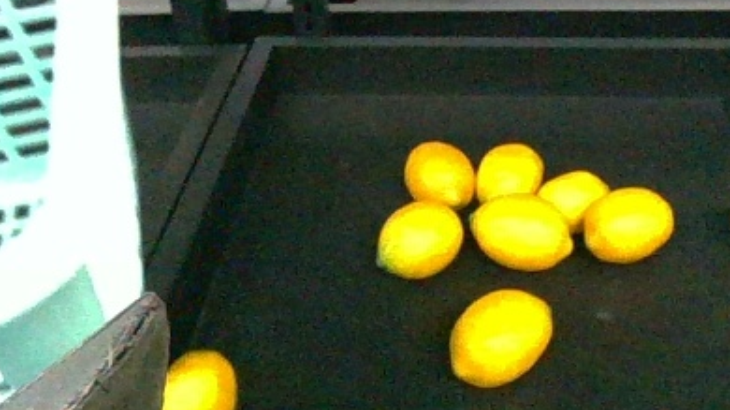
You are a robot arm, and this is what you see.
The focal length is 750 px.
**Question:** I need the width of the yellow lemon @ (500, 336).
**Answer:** about 8.7 centimeters

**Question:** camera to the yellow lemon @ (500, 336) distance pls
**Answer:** about 56.0 centimeters

